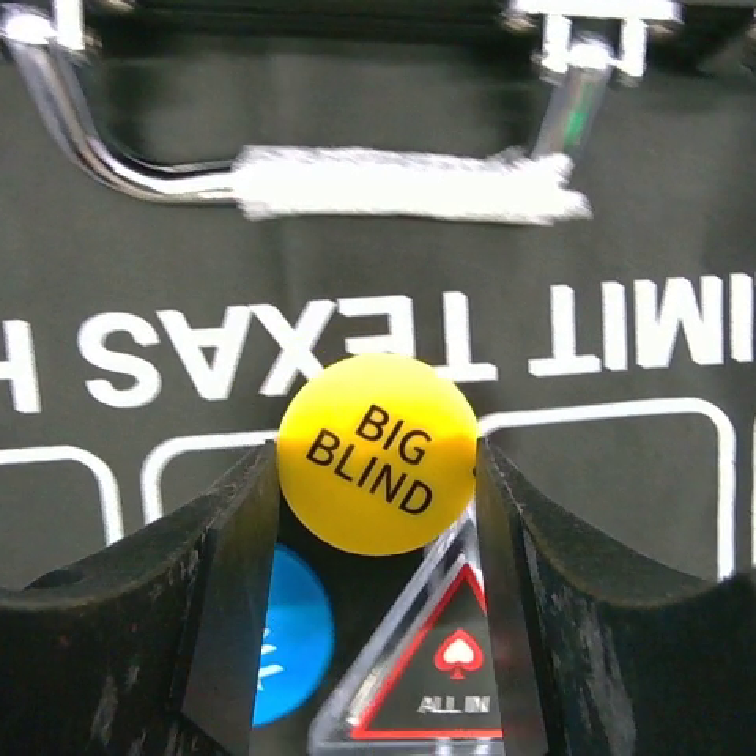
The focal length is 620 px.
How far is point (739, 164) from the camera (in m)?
0.154
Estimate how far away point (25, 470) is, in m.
0.149
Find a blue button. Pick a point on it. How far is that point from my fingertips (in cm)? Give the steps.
Where the fingertips would meet: at (378, 463), depth ≈ 14.9 cm
Blue button: at (296, 652), depth ≈ 15.4 cm
Ahead = object depth - fingertip depth = 15.4 - 14.9 = 0.5 cm
Right of the fingertips ≈ -2.1 cm
Down from the fingertips ≈ 4.8 cm
Total distance = √(ahead² + right² + down²) = √(0.5² + (-2.1)² + 4.8²) = 5.3 cm
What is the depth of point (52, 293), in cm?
14.5
